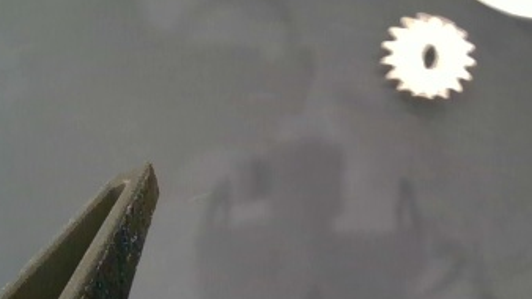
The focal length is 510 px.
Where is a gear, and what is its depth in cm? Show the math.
Location: (427, 59)
Edge pixels: (424, 96), (432, 16)
Span in the image = √((432 − 424)² + (96 − 16)²) = 80 px
Actual span ≈ 4.2 cm
Depth = focal length × actual span / span in the image = 510 × 4.2 / 80 = 26.8 cm
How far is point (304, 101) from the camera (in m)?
0.293
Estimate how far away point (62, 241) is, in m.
0.093
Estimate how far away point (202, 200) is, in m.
0.295
